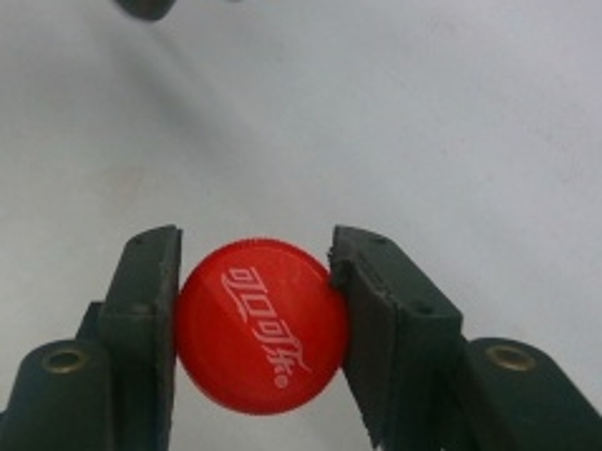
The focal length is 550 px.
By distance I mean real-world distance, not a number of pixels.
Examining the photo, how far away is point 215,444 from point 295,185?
9.1cm

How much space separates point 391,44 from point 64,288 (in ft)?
0.501

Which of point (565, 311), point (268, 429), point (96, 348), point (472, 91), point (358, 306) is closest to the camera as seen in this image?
point (96, 348)

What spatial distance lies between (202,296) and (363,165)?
12.6 centimetres

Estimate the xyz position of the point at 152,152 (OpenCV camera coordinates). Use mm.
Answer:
(-54, -27, 195)

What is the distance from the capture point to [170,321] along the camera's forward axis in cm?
8.2

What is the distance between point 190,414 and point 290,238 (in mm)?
67

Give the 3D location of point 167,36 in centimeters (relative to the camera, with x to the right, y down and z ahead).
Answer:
(-5.3, -7.5, 21.3)

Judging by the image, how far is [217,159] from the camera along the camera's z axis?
19.7 cm

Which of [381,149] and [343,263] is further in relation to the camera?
[381,149]

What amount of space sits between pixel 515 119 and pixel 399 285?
0.502 feet

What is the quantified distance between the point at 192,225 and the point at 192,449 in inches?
2.87

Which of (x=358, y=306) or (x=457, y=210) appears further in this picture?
(x=457, y=210)

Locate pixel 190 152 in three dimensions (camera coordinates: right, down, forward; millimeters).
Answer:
(-41, -27, 196)

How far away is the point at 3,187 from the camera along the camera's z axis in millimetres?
183

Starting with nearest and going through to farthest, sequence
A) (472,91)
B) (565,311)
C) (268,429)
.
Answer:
(268,429) < (565,311) < (472,91)

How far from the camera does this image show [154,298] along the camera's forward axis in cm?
7.5

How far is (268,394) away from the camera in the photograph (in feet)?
0.280

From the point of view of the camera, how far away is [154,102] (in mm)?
202

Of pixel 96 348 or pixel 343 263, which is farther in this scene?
pixel 343 263

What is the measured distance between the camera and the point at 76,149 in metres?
0.192

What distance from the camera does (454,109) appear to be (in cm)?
21.4

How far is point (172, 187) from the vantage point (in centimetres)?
19.1
